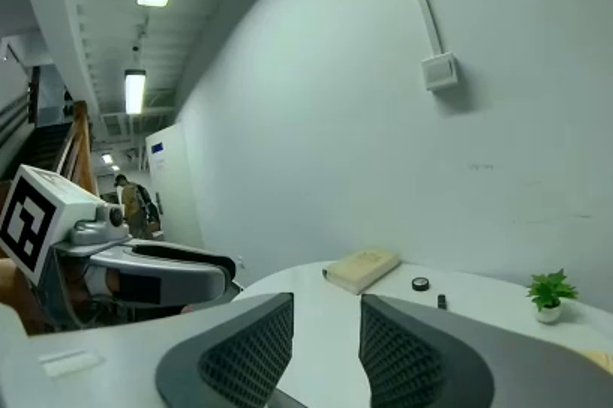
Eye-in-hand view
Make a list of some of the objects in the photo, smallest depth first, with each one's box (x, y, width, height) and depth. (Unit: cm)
- beige book: [322, 249, 78, 47], 65.4 cm
- ceiling light: [124, 70, 21, 44], 169.8 cm

